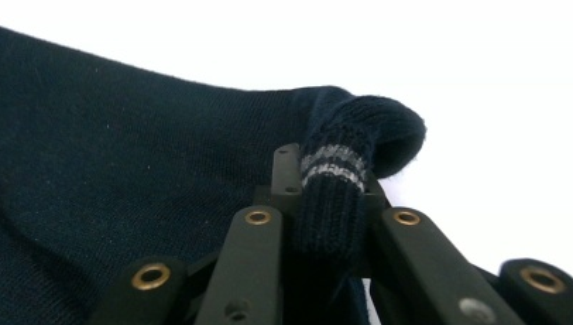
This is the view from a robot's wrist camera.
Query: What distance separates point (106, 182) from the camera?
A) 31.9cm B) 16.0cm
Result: B) 16.0cm
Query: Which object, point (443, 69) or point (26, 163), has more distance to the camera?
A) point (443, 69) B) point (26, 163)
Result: A) point (443, 69)
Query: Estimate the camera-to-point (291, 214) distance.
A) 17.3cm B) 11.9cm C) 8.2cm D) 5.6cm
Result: C) 8.2cm
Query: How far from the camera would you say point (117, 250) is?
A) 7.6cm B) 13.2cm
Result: B) 13.2cm
